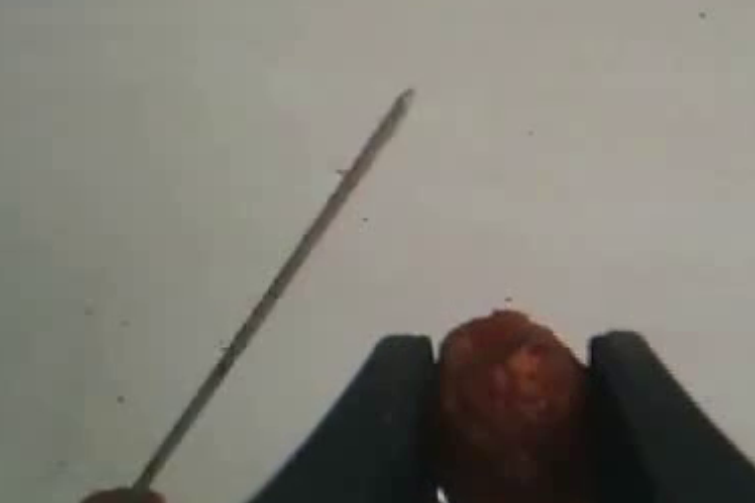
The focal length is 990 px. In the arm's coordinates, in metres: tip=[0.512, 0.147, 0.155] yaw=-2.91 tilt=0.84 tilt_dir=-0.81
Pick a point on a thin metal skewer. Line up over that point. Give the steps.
Thin metal skewer: at (386, 130)
Going straight down, the gripper lands at: (514, 409)
Error right in the picture ≈ -0.152 m
Error up in the picture ≈ 0.119 m
Picture right, in the arm's axes = (cos(yaw), sin(yaw)) = (cos(-2.91), sin(-2.91)) = (-0.973, -0.230)
Picture up, in the arm's axes = (-sin(yaw), cos(yaw)) = (0.230, -0.973)
Move = error right × picture right + error up × picture up = -0.152 × (-0.973, -0.230) + 0.119 × (0.230, -0.973) = (0.175, -0.081) m
Target = tip + move = (0.512, 0.147) + (0.175, -0.081) = (0.687, 0.066) m
Distance to move = √(0.175² + (-0.081)²) = 0.193 m
Lined up before the move (within 0.02 m)? 0.193 ≥ 0.02, so no
